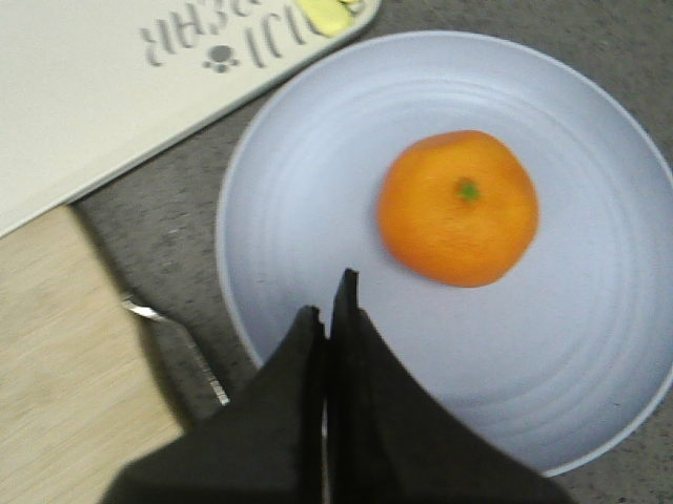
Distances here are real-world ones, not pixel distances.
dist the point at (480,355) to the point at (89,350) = 18.9 centimetres
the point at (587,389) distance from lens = 23.7 centimetres
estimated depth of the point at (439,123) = 29.1 centimetres
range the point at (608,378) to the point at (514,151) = 12.4 centimetres
